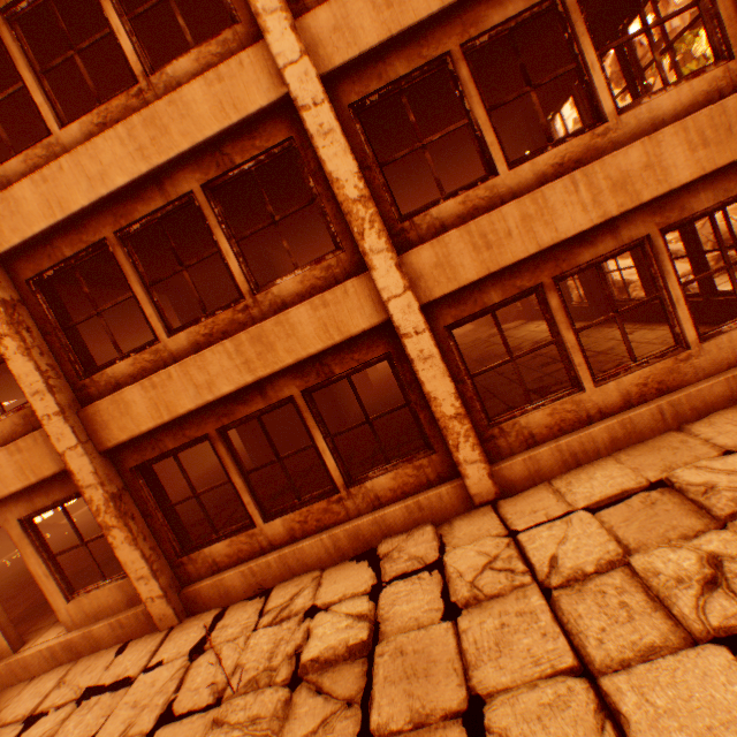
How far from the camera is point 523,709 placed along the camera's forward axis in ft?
8.06

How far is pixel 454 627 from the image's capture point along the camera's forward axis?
3.33 meters

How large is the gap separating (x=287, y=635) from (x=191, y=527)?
5.15m

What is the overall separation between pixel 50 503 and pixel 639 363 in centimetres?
875

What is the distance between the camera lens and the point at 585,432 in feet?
15.9

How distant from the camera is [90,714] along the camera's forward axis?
14.5 ft

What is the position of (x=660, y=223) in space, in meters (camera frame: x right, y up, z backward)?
(3.61, 1.79, -4.55)

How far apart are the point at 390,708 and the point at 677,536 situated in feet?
9.30

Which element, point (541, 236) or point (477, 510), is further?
point (477, 510)

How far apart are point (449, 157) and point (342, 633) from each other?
423 inches

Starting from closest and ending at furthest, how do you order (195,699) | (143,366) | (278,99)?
(195,699)
(278,99)
(143,366)

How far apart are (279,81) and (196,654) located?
631 centimetres

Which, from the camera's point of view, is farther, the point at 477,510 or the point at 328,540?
the point at 328,540

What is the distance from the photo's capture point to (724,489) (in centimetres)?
338

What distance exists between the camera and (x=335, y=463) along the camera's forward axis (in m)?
5.26

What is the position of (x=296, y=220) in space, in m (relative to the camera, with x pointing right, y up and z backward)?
(-1.84, 3.79, -9.44)

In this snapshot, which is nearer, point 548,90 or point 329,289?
point 329,289

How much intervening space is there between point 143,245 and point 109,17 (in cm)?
340

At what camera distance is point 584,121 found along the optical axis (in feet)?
23.8

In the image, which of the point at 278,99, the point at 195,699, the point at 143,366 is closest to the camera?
the point at 195,699

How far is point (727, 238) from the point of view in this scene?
32.6 feet

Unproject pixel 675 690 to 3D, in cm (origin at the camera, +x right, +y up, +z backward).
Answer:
(187, -196, -224)

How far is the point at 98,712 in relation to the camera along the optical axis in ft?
14.5
